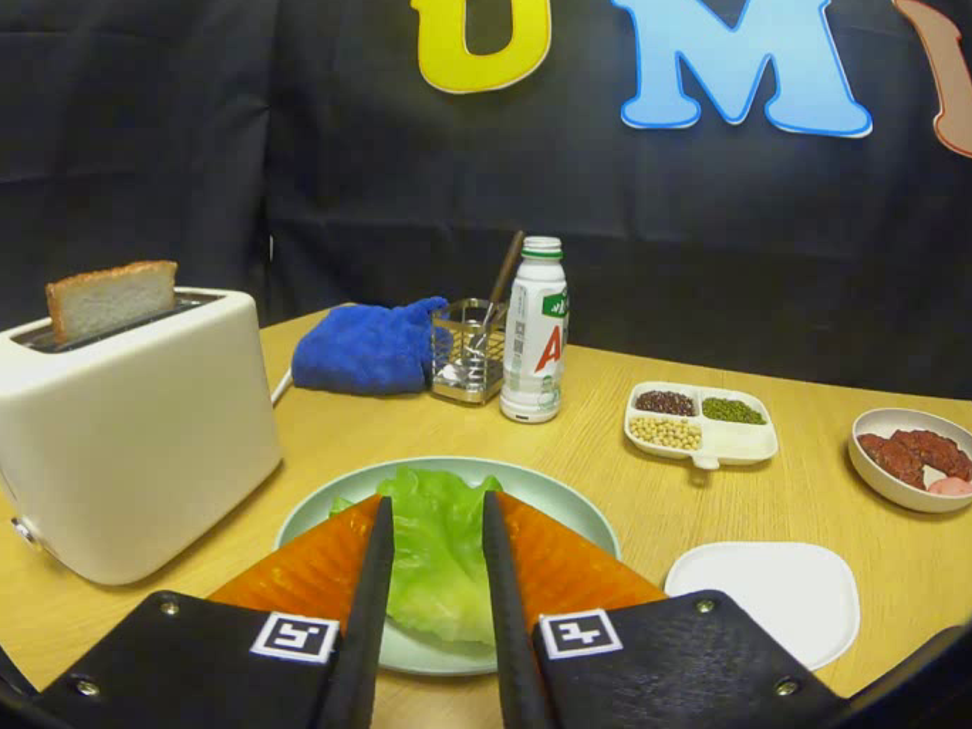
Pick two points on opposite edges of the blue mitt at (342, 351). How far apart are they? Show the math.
True span ≈ 16.2 cm
Opposite edges: (293, 355), (429, 344)
Apparent span = √((429 − 293)² + (355 − 344)²) = 136 px
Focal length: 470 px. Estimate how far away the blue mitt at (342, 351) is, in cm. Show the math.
Depth = focal length × true span / apparent span = 470 × 16.2 / 136 = 56.0 cm
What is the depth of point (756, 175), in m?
0.471
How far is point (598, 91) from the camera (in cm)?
56.5
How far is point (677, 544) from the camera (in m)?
0.257
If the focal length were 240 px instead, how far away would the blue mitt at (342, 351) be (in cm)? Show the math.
Depth = focal length × true span / apparent span = 240 × 16.2 / 136 = 28.6 cm
